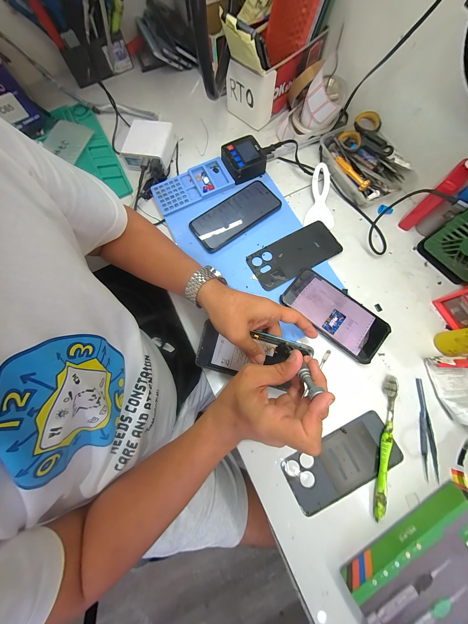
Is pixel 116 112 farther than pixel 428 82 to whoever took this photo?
Yes

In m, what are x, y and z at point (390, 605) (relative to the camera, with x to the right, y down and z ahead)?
(0.173, 0.328, 0.246)

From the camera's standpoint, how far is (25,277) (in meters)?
0.169

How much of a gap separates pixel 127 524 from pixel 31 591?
82 mm

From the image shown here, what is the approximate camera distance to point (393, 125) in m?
0.393

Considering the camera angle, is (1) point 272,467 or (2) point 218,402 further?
(1) point 272,467

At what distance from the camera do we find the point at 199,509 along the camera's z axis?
1.409ft

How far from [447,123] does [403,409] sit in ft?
1.429

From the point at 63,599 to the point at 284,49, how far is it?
83.4 centimetres

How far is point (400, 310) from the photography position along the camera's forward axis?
0.363 metres

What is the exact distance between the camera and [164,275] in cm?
31.9

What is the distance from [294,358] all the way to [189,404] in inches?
12.75

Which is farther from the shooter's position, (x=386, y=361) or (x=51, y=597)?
(x=386, y=361)

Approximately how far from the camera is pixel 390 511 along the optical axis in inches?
11.46

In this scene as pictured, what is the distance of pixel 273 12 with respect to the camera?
1.284 ft

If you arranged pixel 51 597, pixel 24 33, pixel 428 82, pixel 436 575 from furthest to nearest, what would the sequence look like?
pixel 24 33, pixel 428 82, pixel 436 575, pixel 51 597

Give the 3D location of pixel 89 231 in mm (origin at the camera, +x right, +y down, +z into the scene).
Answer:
(-182, -100, 260)

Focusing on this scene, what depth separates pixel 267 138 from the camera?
1.488ft

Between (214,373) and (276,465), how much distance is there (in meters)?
0.155

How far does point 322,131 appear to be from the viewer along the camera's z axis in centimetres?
43.3

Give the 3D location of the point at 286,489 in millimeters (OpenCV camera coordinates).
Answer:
(71, 247, 301)

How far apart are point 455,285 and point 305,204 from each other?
0.291 metres

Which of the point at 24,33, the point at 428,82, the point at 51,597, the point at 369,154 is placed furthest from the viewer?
the point at 24,33
